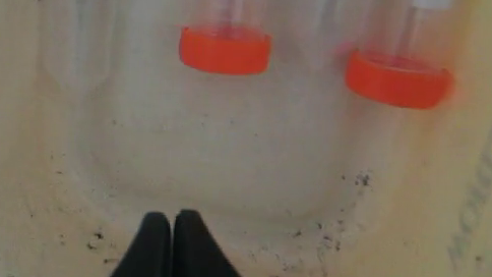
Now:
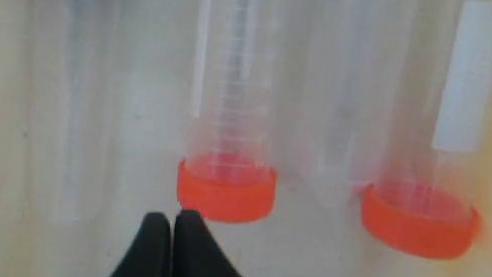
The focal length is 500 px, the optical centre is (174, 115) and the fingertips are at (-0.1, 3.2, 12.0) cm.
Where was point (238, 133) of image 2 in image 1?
out of view
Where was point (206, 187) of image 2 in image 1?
[209, 42]
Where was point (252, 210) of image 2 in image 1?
[250, 64]
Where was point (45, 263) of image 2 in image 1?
[55, 128]
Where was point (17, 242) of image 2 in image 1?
[31, 104]
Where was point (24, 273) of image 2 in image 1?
[37, 136]
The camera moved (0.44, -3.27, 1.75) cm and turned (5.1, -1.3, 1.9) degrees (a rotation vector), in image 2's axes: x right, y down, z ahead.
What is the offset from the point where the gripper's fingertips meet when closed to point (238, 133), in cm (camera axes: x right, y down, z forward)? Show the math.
Match in image 1: out of view, so can't triangulate
Depth ≈ 19.2 cm
Right of the camera = (x − centre x) × depth ÷ focal length = (238 − 174) × 19.2 ÷ 500 = 2.5 cm
Down from the camera = (y − centre y) × depth ÷ focal length = (133 − 115) × 19.2 ÷ 500 = 0.7 cm
From the fingertips = (right, down, depth) − fingertips = (2.5, 0.7, 19.2) − (-0.1, 3.2, 12.0) = (2.6, -2.5, 7.2) cm
Would the fingertips close on that exact spot? no
